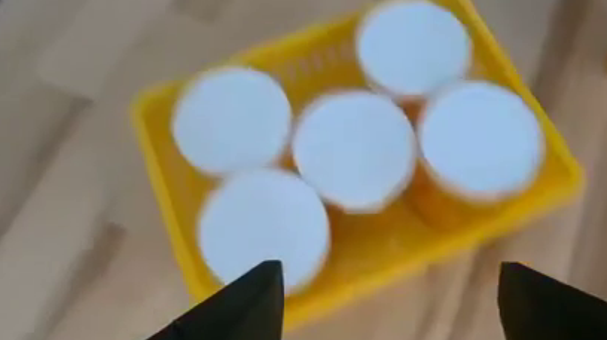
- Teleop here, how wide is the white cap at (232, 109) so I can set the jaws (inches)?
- Approx. 1.8 inches
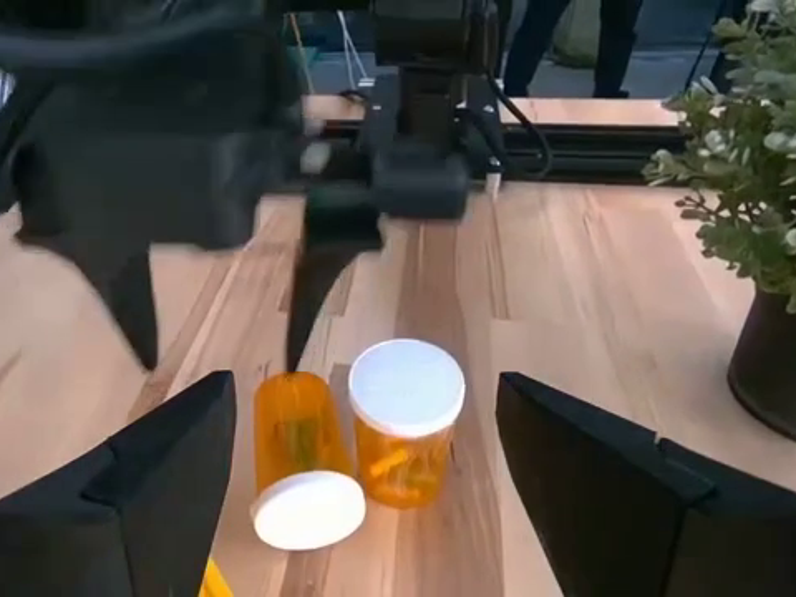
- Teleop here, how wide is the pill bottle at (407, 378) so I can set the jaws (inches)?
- Approx. 1.5 inches
